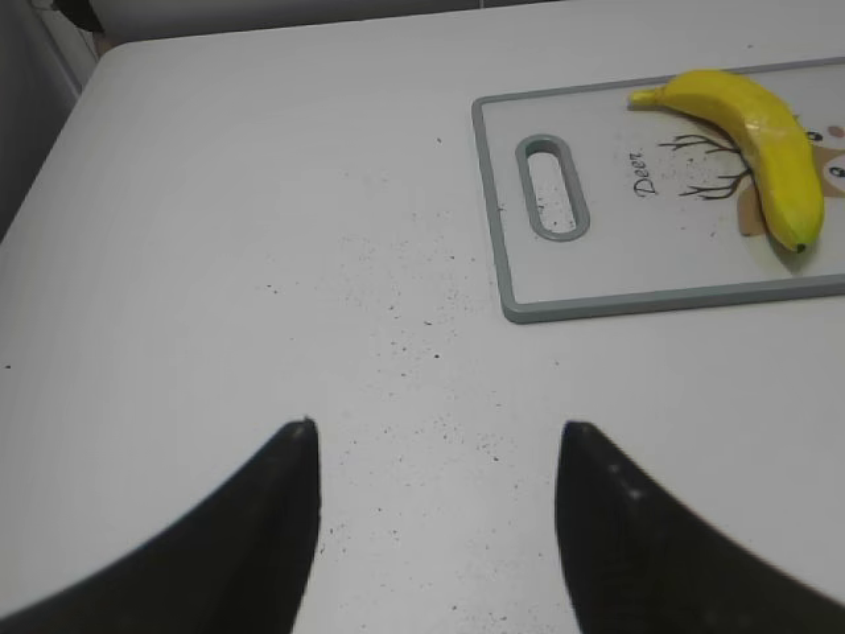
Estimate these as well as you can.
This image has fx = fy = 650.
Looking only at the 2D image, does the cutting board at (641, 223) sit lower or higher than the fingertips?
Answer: In the 2D image, the cutting board at (641, 223) appears higher than the fingertips.
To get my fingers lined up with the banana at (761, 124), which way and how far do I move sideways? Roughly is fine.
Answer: The lateral offset of the banana at (761, 124) from the gripper fingertips is 22 cm to the right.
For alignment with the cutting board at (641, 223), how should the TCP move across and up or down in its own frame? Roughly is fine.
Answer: The alignment correction needed for the cutting board at (641, 223) in the end effector's frame is 14 cm to the right and 3 cm down.
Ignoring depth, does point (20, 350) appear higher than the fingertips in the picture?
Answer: Yes.
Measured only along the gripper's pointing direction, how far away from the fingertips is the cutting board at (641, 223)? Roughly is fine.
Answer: Depth-wise, along the approach, the cutting board at (641, 223) lies in front of the fingers by 32 cm.
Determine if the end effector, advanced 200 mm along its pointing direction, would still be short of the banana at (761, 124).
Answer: Yes
